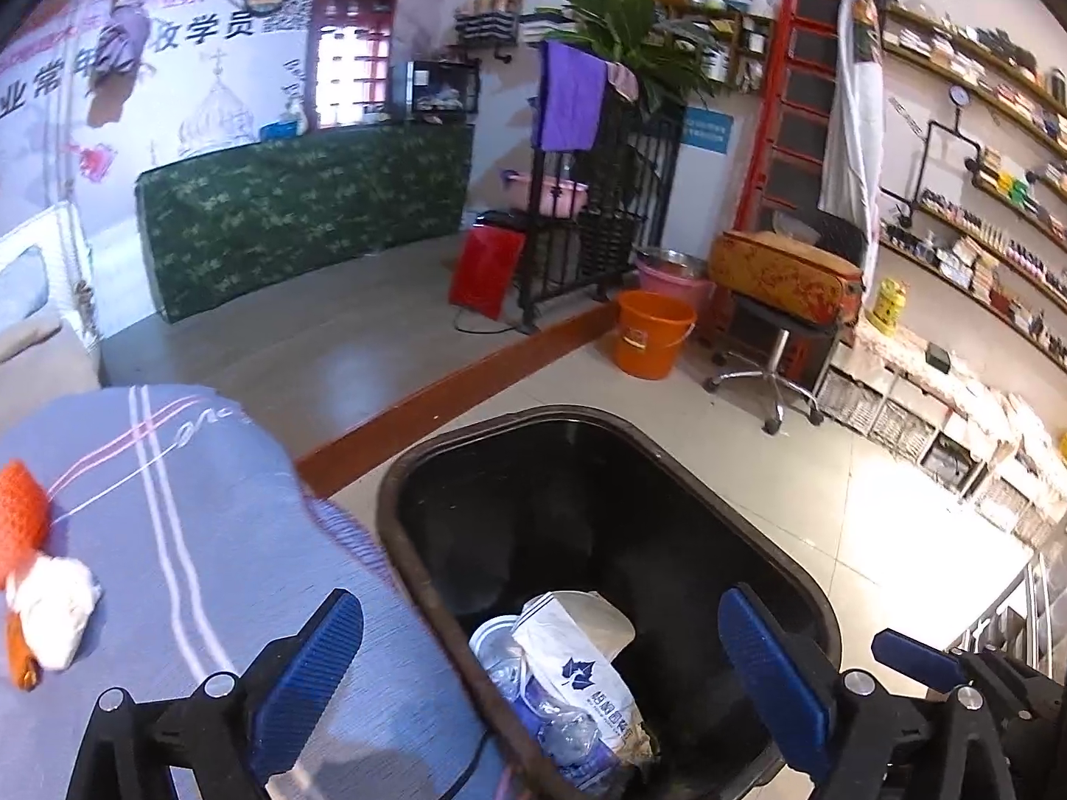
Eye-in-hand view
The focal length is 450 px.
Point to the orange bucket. (651,334)
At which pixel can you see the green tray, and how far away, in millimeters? no green tray in view
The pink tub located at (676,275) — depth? ~1675 mm
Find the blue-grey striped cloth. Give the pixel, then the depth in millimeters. (194,529), 188 mm
